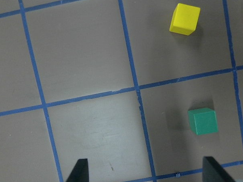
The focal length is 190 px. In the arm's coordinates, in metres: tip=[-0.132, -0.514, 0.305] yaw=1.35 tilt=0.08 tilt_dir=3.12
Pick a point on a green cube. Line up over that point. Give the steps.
Green cube: at (202, 121)
Spot straight below the gripper: (137, 112)
Error right in the picture ≈ 0.146 m
Error up in the picture ≈ -0.016 m
Picture right, in the arm's axes = (cos(yaw), sin(yaw)) = (cos(1.35), sin(1.35)) = (0.219, 0.976)
Picture up, in the arm's axes = (-sin(yaw), cos(yaw)) = (-0.976, 0.219)
Move = error right × picture right + error up × picture up = 0.146 × (0.219, 0.976) + (-0.016) × (-0.976, 0.219) = (0.048, 0.139) m
Target = tip + move = (-0.132, -0.514) + (0.048, 0.139) = (-0.084, -0.375) m
Distance to move = √(0.048² + 0.139²) = 0.147 m
Lined up before moving (within 0.02 m)? 0.147 ≥ 0.02, so no
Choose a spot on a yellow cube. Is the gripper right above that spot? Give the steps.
Yellow cube: at (184, 20)
Spot straight below the gripper: (137, 112)
Error right in the picture ≈ 0.104 m
Error up in the picture ≈ 0.205 m
Picture right, in the arm's axes = (cos(yaw), sin(yaw)) = (cos(1.35), sin(1.35)) = (0.219, 0.976)
Picture up, in the arm's axes = (-sin(yaw), cos(yaw)) = (-0.976, 0.219)
Move = error right × picture right + error up × picture up = 0.104 × (0.219, 0.976) + 0.205 × (-0.976, 0.219) = (-0.177, 0.146) m
Target = tip + move = (-0.132, -0.514) + (-0.177, 0.146) = (-0.309, -0.368) m
Distance to move = √((-0.177)² + 0.146²) = 0.229 m
Lined up (within 0.02 m)? 0.229 ≥ 0.02, so no
